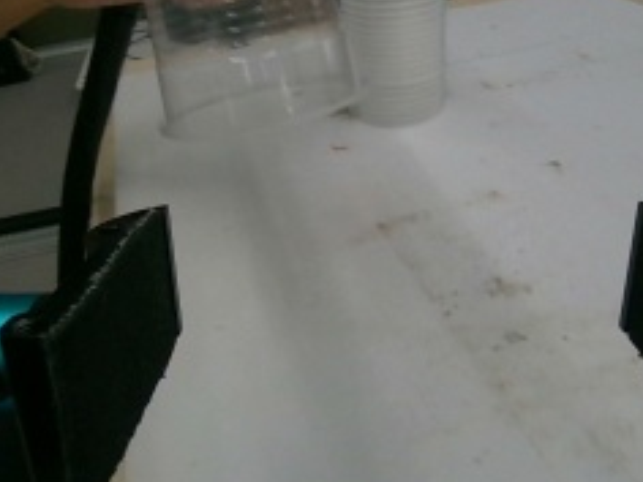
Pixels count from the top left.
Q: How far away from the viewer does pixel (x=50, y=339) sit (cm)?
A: about 6.4 cm
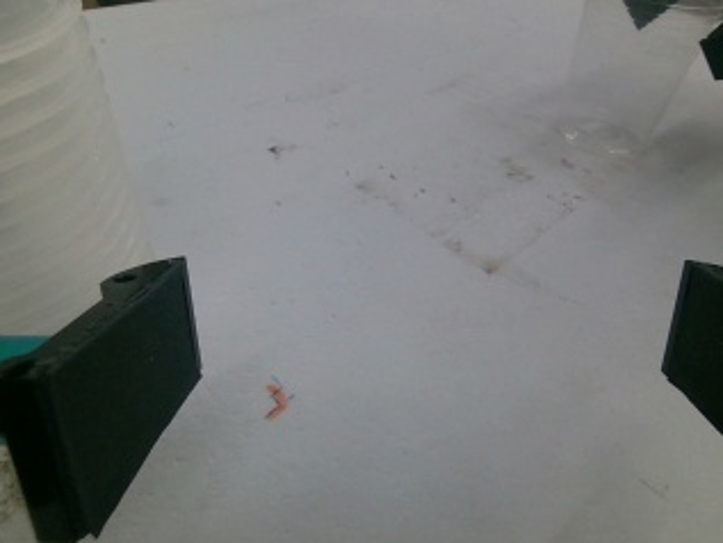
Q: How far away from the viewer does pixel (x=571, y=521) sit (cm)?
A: about 11.9 cm
